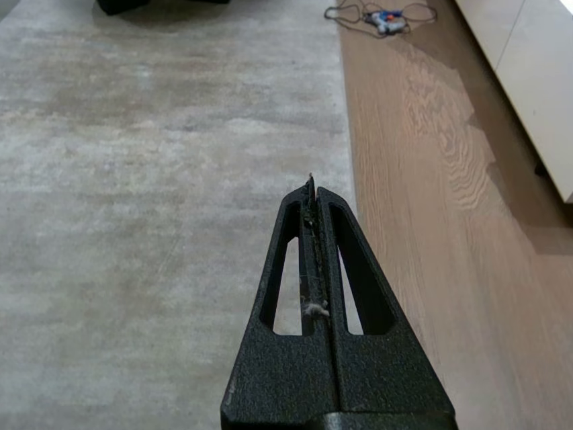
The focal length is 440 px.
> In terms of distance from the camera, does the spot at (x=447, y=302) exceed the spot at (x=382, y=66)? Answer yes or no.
No
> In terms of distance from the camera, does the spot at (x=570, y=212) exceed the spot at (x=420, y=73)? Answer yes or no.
No
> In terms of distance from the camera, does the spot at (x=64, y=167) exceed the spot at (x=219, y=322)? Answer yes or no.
Yes
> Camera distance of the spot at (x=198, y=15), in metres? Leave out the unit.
1.86
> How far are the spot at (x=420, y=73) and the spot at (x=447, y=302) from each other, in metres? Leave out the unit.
0.95
